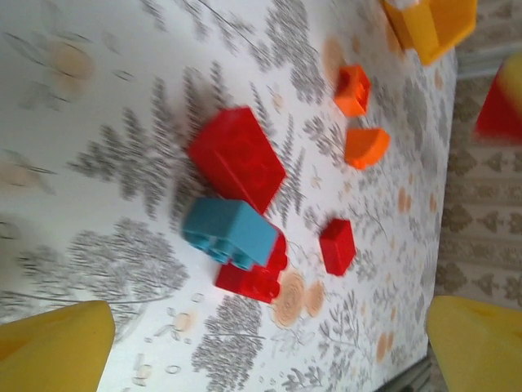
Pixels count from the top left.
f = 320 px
Question: How far do the fingertips need to slide left or right to match up with the light blue lego?
Answer: left 1.8 cm

Question: you're the gripper. is the red block at (232, 153) less than 10 cm from your fingertips?
Answer: yes

Question: Tell me the along-axis distance from the gripper's tips to the light blue lego.
Answer: 4.7 cm

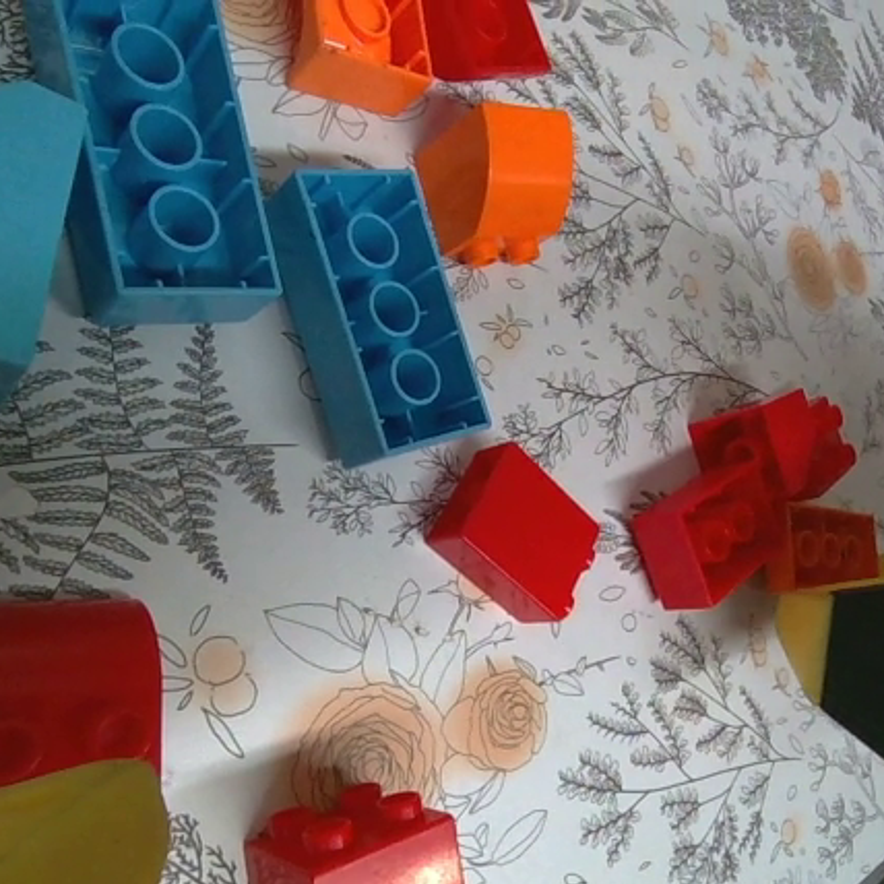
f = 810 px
Question: How far do the fingertips need to slide left or right to match up with the long blue brick at (370, 308)?
Answer: left 4.1 cm

Question: Tell me the along-axis distance from the gripper's tips to the long blue brick at (370, 308).
Answer: 10.9 cm

